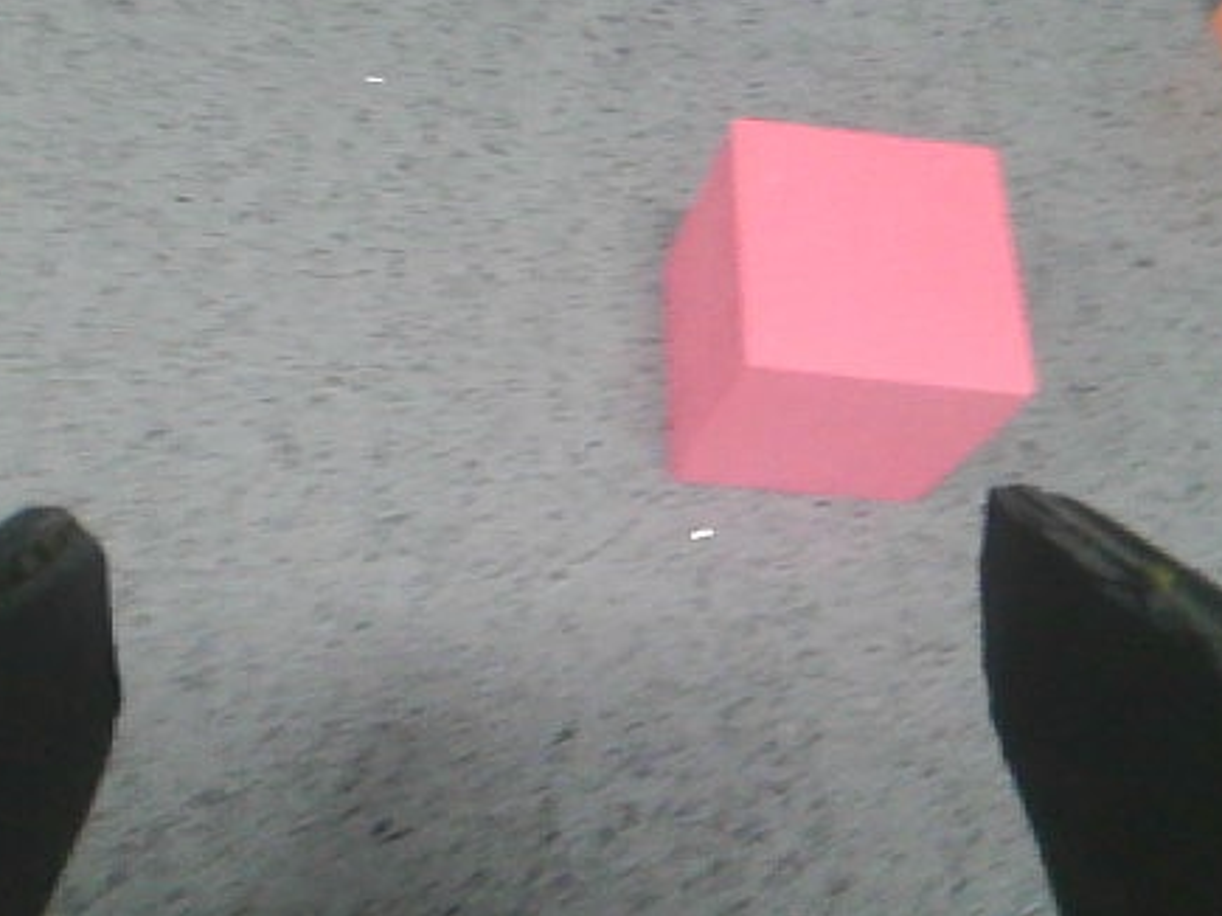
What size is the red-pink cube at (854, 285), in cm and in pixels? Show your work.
True size ~ 8.1 cm
Opposite edges: (837, 492), (867, 134)
Apparent size = sqrt((867 - 837)**2 + (492 - 134)**2) = 359 px
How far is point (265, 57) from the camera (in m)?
0.357
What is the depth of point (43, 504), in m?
0.288
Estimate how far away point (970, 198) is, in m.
0.294
